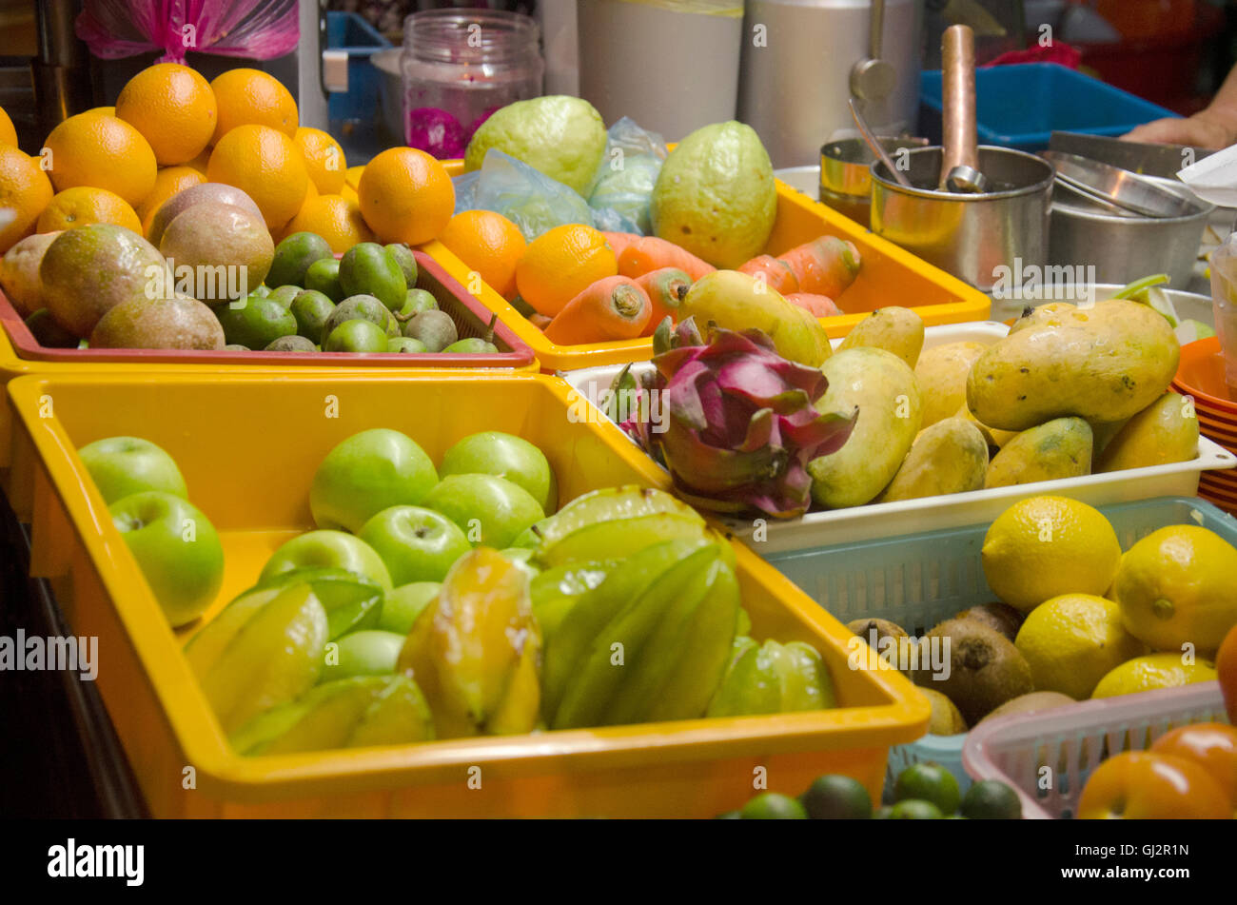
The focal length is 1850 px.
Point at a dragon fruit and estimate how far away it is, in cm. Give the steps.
Pixel: (738, 422)
Endpoints: (657, 343), (811, 488)
Apparent size = sqrt((811 - 657)**2 + (488 - 343)**2) = 212 px
Real size ~ 10.9 cm
Distance from the camera = focal length * real size / apparent size = 1850 * 10.9 / 212 = 95.1 cm
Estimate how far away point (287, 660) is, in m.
0.809
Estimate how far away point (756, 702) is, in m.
0.836
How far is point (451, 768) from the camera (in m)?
0.750
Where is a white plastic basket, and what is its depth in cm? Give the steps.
Pixel: (1079, 743)
Endpoints: (972, 776), (1220, 697)
Apparent size = sqrt((1220 - 972)**2 + (776 - 697)**2) = 260 px
Real size ~ 11.4 cm
Distance from the camera = focal length * real size / apparent size = 1850 * 11.4 / 260 = 81.1 cm
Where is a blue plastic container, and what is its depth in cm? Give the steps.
Pixel: (1040, 106)
Endpoints: (922, 100), (1174, 112)
Apparent size = sqrt((1174 - 922)**2 + (112 - 100)**2) = 252 px
Real size ~ 27.4 cm
Distance from the camera = focal length * real size / apparent size = 1850 * 27.4 / 252 = 201.2 cm
